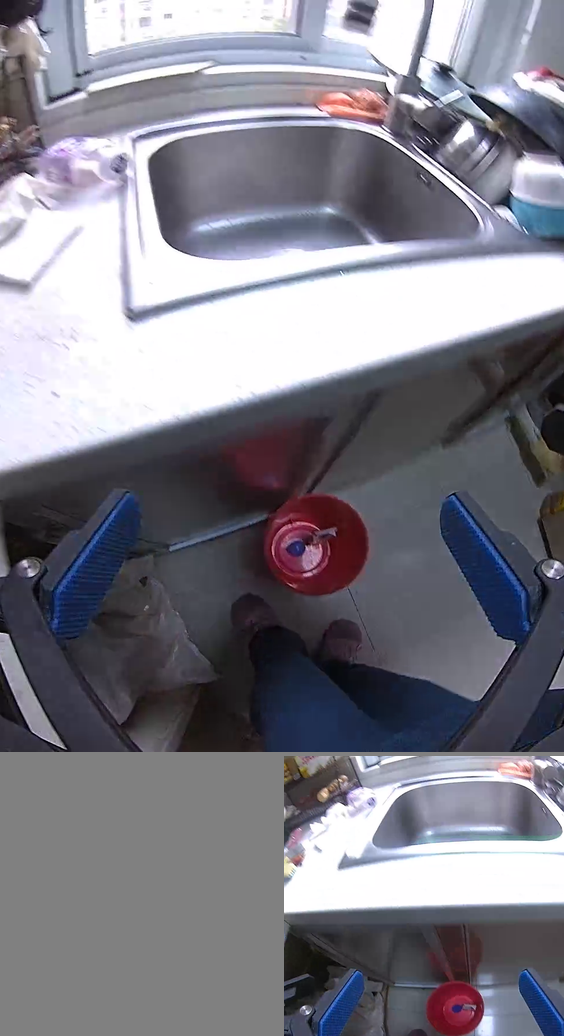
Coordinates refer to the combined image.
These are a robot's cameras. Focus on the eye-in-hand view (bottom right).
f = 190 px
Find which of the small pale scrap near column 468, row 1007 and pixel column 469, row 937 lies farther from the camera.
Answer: the small pale scrap near column 468, row 1007
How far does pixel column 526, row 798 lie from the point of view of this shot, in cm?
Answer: approx. 43.1cm
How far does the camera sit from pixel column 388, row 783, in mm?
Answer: approx. 612mm
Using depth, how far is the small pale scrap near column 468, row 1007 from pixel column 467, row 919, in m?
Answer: approx. 0.666m
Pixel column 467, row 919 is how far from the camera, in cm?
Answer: approx. 23.4cm
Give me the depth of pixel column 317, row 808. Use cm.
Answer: approx. 56.3cm
